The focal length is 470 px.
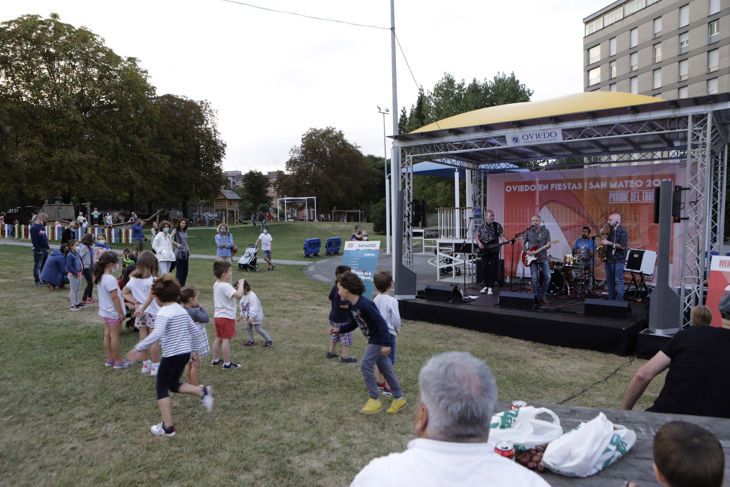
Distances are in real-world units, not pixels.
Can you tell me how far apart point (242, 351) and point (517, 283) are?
8695mm

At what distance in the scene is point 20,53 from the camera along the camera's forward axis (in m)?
25.7

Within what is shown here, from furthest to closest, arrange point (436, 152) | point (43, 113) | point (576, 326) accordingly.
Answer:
point (43, 113), point (436, 152), point (576, 326)

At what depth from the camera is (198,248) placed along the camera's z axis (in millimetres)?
25953

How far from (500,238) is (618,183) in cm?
354

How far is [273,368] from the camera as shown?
6496mm

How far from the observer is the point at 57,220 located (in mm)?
26031

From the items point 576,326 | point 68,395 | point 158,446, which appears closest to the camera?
point 158,446

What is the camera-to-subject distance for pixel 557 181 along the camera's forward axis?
532 inches

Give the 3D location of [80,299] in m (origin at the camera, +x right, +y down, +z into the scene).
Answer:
(-6.44, 1.27, 10.68)

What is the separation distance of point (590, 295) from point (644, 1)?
48689mm

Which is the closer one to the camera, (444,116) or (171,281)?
(171,281)

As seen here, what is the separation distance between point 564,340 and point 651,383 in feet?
6.35

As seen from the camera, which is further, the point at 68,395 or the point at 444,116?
the point at 444,116

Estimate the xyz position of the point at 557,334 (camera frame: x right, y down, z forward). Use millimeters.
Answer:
(3385, 1601, 8312)

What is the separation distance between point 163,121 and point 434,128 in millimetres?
29774

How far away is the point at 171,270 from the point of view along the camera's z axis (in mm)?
11031

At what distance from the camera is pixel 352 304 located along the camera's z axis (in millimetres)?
4965

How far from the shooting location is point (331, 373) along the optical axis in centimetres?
635

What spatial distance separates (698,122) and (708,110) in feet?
0.83

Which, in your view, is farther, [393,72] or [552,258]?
[393,72]

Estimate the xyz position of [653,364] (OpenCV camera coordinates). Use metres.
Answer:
(2.00, 0.83, 3.26)

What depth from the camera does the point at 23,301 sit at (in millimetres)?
10258
